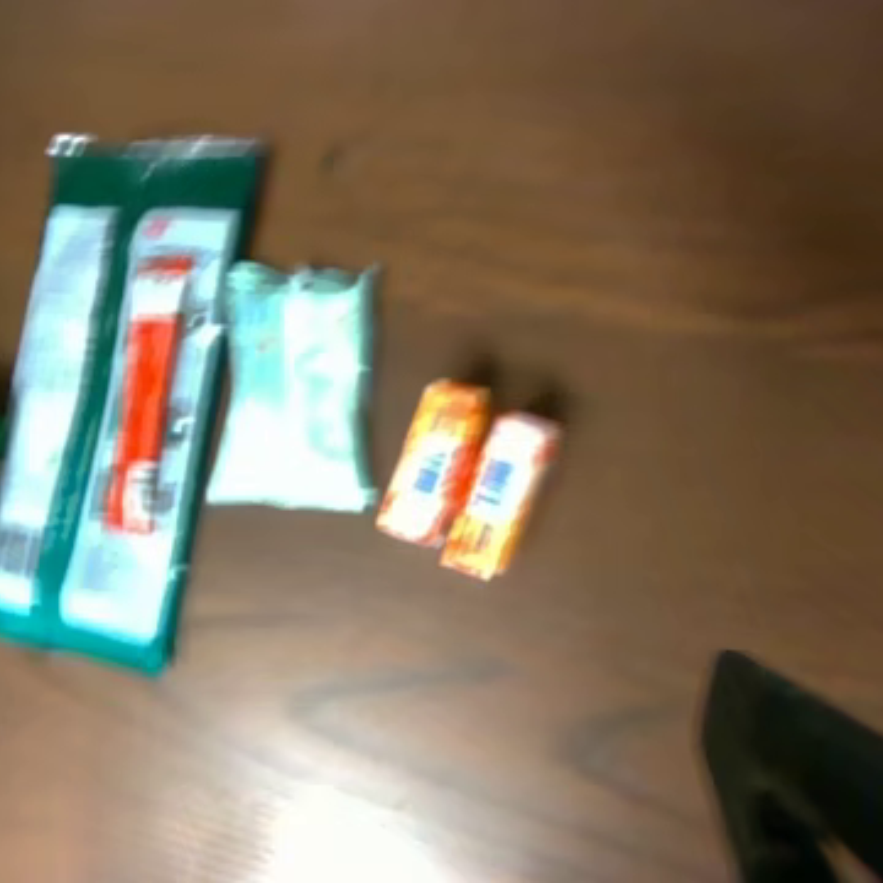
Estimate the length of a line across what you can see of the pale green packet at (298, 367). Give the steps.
Real size ≈ 13.0 cm
Opposite edges: (290, 506), (304, 268)
Size in the image = √((304 - 290)² + (506 - 268)²) = 238 px
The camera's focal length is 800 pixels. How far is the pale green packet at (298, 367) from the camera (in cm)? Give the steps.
Distance from the camera = focal length · real size / size in the image = 800 · 13.0 / 238 = 43.7 cm
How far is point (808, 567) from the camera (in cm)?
37.3
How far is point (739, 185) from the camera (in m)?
0.404
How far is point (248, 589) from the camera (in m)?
0.440
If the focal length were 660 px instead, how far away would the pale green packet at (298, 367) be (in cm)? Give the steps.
Distance from the camera = focal length · real size / size in the image = 660 · 13.0 / 238 = 36.1 cm
